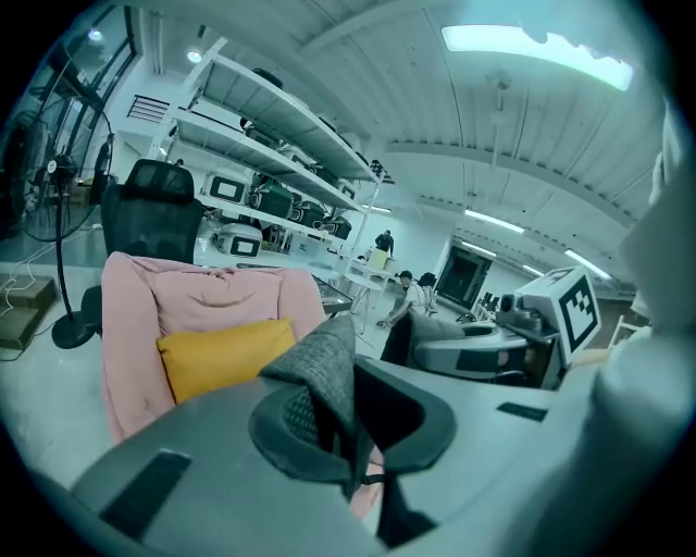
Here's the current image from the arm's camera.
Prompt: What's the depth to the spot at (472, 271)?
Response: approximately 4.48 m

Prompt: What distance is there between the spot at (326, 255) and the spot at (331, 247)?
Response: approximately 0.11 m

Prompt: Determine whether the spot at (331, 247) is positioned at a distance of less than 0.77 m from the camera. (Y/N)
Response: N

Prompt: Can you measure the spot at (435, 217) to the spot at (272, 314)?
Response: approximately 5.17 m

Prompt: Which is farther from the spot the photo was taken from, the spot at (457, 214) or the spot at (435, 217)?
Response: the spot at (435, 217)

